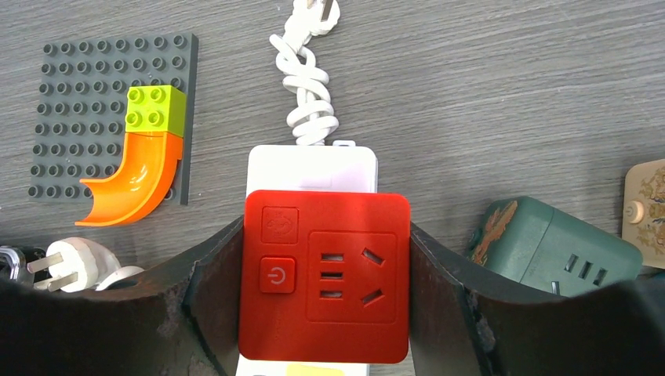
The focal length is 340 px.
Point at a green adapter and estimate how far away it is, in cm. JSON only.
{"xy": [534, 244], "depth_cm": 15.5}
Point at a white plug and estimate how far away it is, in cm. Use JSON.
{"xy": [79, 262], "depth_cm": 20.4}
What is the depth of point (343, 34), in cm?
23.9
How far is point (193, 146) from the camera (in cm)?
24.9
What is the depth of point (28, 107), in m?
0.276
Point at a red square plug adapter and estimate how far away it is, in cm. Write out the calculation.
Position in the image: (324, 289)
Edges: (242, 274), (408, 279)
Size in the image = √((408 - 242)² + (279 - 274)²) = 166 px
Physical size ≈ 5.9 cm
Depth = focal length × physical size / size in the image = 340 × 5.9 / 166 = 12.1 cm
